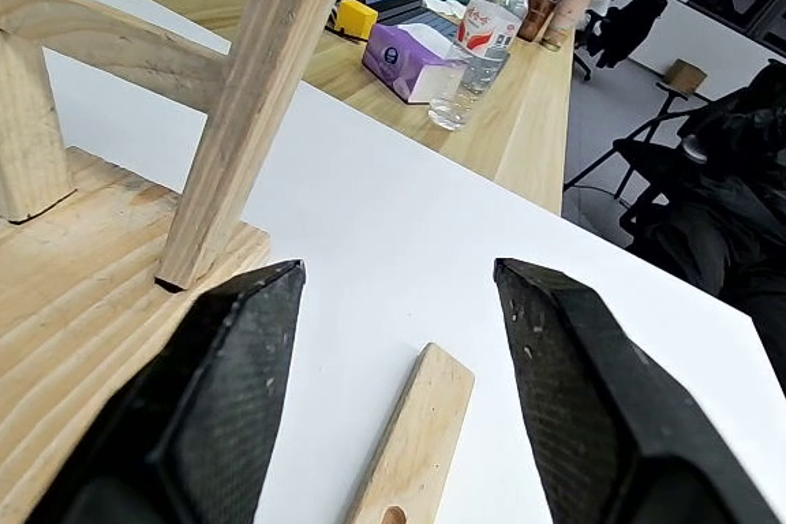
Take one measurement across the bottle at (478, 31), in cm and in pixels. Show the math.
True size ≈ 6.4 cm
Edge pixels: (462, 24), (509, 45)
Apparent size = sqrt((509 - 462)^2 + (45 - 24)^2) = 51 px
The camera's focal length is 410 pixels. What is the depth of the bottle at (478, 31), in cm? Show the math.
Depth = focal length * true size / apparent size = 410 * 6.4 / 51 = 51.5 cm
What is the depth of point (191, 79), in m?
0.17
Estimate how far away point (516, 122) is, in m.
0.71
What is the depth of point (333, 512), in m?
0.19
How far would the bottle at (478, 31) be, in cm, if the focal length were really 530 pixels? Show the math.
Depth = focal length * true size / apparent size = 530 * 6.4 / 51 = 66.5 cm
